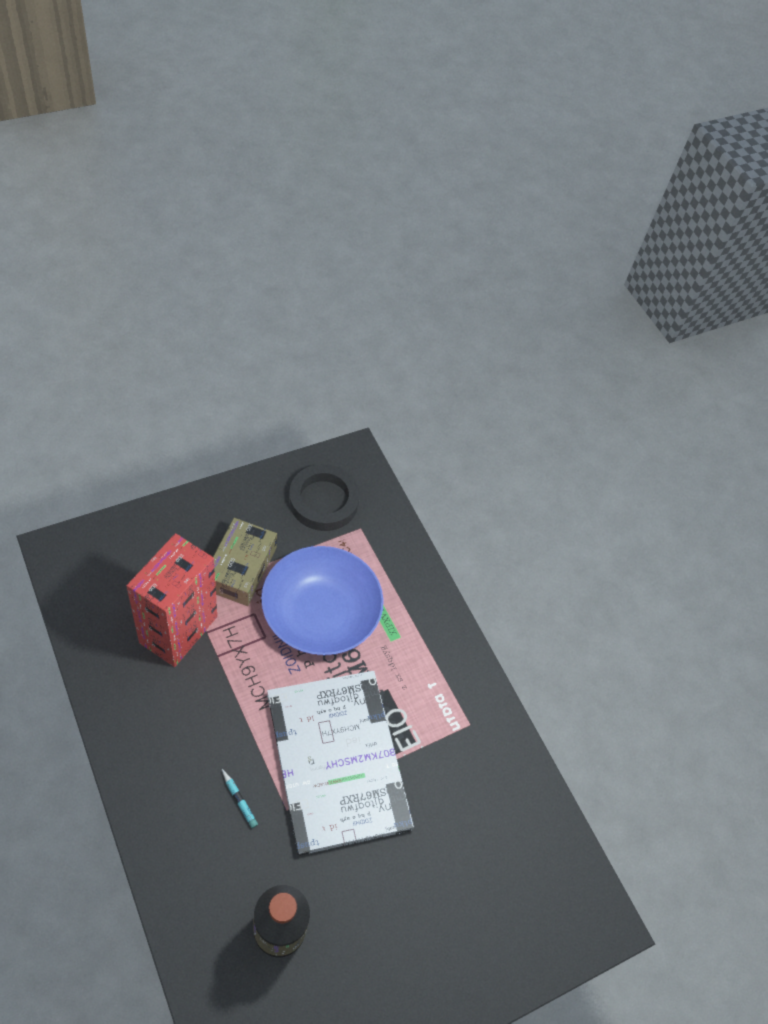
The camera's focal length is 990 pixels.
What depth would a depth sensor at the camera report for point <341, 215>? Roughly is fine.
roughly 285 centimetres
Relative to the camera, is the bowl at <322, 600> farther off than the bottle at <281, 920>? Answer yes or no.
yes
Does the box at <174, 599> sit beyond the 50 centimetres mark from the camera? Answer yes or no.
yes
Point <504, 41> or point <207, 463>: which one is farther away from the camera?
point <504, 41>
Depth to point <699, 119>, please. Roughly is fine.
roughly 329 centimetres
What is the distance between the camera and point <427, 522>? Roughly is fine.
roughly 232 centimetres
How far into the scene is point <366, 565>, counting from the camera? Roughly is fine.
roughly 146 centimetres
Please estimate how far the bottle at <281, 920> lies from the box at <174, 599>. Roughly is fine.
roughly 40 centimetres
